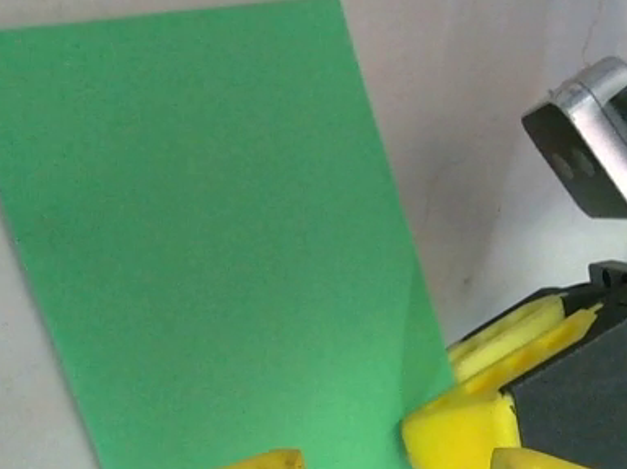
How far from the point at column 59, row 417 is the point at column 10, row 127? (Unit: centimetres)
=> roughly 6.2 centimeters
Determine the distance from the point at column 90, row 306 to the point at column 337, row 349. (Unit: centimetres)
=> roughly 7.5 centimeters
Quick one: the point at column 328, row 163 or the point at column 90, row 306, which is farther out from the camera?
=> the point at column 328, row 163
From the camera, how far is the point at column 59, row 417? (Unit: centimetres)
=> roughly 14.4 centimeters
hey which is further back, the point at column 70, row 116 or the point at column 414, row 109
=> the point at column 414, row 109
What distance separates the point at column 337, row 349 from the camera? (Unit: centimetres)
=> roughly 19.4 centimeters
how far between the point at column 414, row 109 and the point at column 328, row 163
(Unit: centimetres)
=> roughly 4.6 centimeters
